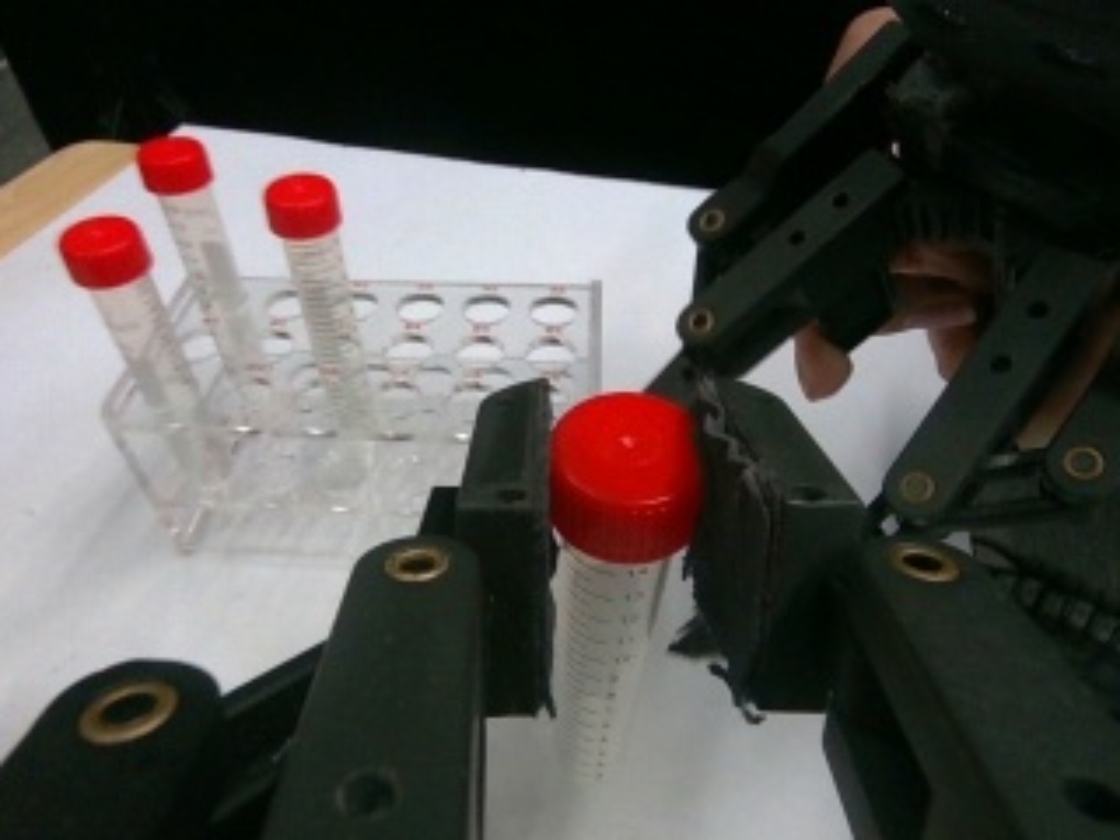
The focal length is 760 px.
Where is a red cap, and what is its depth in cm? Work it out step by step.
Location: (628, 474)
Edges: (624, 393), (624, 561)
Apparent size = 561 - 393 = 168 px
Actual size ≈ 2.0 cm
Depth = focal length × actual size / apparent size = 760 × 2.0 / 168 = 9.0 cm
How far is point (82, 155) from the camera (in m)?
0.55
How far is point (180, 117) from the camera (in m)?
1.38
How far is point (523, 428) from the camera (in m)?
0.09
